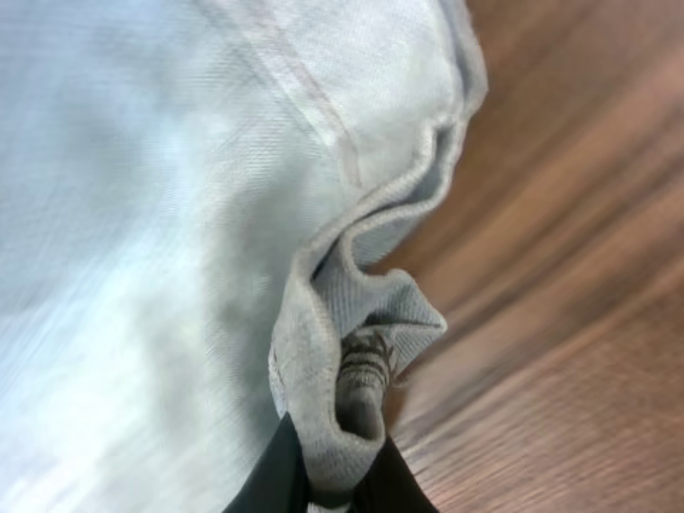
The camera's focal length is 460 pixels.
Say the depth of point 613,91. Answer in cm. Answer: 10.6cm
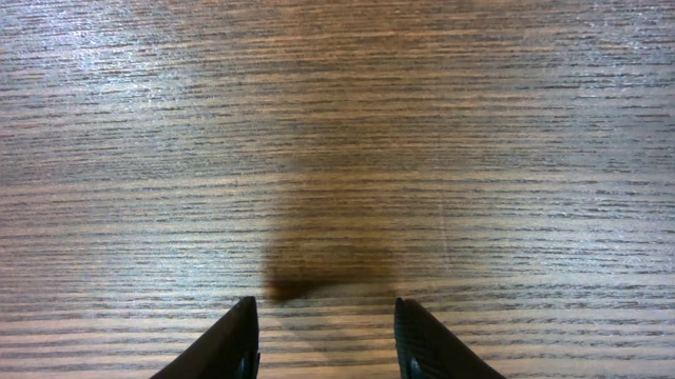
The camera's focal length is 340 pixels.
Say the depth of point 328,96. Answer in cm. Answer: 8.3cm
